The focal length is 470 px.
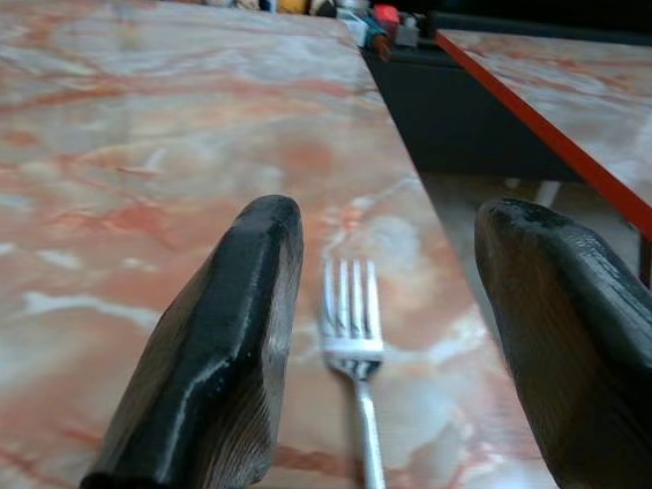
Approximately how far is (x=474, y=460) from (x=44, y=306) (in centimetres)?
17.6

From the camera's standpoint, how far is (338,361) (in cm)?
18.0

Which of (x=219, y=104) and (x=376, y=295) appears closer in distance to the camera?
(x=376, y=295)

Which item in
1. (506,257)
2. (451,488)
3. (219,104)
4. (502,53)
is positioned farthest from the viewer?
(502,53)

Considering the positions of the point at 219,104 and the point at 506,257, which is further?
the point at 219,104

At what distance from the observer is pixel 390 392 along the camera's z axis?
17.1 centimetres

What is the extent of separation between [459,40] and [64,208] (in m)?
0.87

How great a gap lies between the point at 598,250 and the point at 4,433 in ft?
0.56

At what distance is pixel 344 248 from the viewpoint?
247 mm

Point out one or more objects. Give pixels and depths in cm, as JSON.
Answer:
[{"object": "slim shiny metal fork", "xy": [353, 350], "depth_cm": 18.5}]

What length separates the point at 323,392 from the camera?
0.17 metres

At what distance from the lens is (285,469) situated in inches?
5.58

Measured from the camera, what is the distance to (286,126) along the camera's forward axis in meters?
0.39

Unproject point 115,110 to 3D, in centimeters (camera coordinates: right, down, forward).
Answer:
(-17.6, -11.3, 37.7)

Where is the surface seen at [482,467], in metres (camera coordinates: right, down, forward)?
(0.050, 0.072, 0.150)

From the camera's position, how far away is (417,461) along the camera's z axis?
0.489 ft

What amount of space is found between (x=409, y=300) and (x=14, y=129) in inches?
12.29

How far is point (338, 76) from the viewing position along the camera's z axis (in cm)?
52.5
